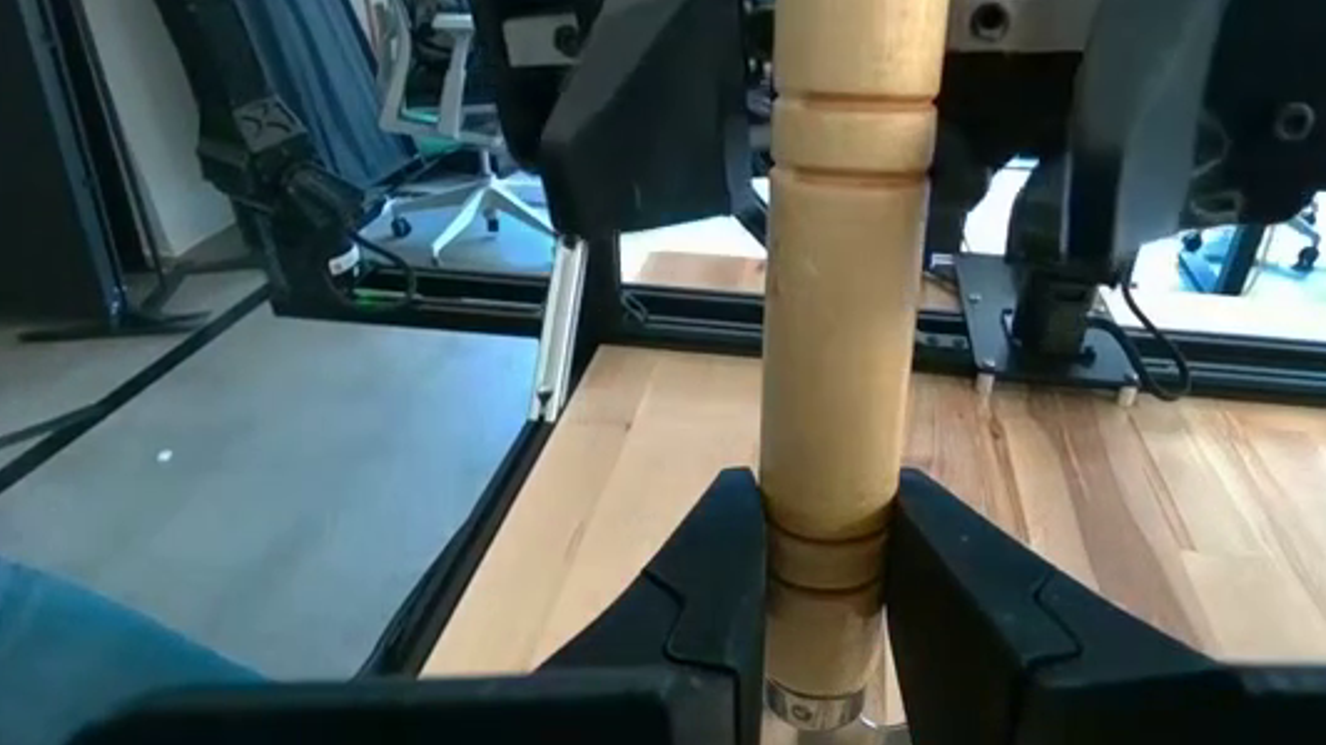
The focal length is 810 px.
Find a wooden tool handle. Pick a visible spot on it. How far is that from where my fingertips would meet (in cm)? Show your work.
Where the fingertips would meet: pixel (834, 497), depth ≈ 10.9 cm
Wooden tool handle: pixel (853, 237), depth ≈ 7.7 cm
Forward = object depth - fingertip depth = 7.7 - 10.9 = -3.2 cm
Right of the fingertips ≈ -0.1 cm
Down from the fingertips ≈ -3.0 cm
Distance = √(forward² + right² + down²) = √((-3.2)² + (-0.1)² + (-3.0)²) = 4.4 cm
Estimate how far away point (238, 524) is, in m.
1.546
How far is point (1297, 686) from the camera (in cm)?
3.6
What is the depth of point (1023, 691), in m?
0.058
